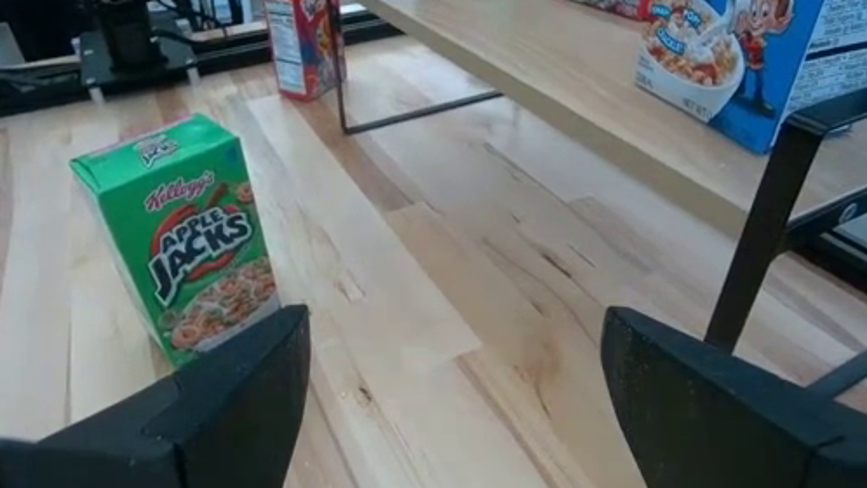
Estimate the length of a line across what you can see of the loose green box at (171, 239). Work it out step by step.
Actual size ≈ 7.2 cm
Edge pixels: (122, 264), (253, 199)
Size in pixels = sqrt((253 - 122)^2 + (264 - 199)^2) = 146 px
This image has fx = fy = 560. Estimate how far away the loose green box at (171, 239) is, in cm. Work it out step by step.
Distance from the camera = focal length * actual size / size in pixels = 560 * 7.2 / 146 = 27.6 cm
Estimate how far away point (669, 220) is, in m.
0.413
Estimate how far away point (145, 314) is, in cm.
29.9
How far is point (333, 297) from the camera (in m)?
0.364
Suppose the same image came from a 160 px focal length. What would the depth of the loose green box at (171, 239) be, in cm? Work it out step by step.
Distance from the camera = focal length * actual size / size in pixels = 160 * 7.2 / 146 = 7.9 cm
